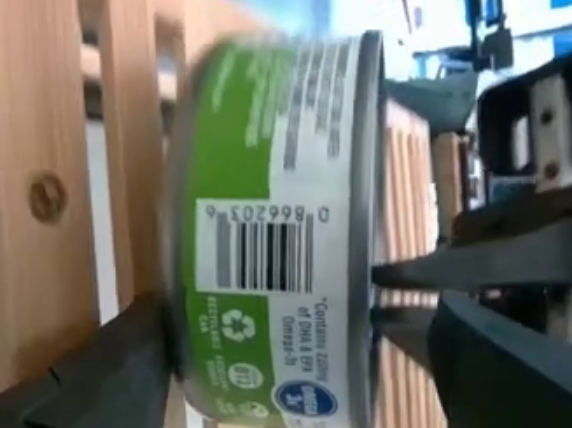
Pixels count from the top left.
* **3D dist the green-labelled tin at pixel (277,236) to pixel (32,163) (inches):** 1.7
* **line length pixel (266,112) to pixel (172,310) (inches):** 1.5
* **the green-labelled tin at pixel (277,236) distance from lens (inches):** 3.8
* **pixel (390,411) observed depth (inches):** 11.5
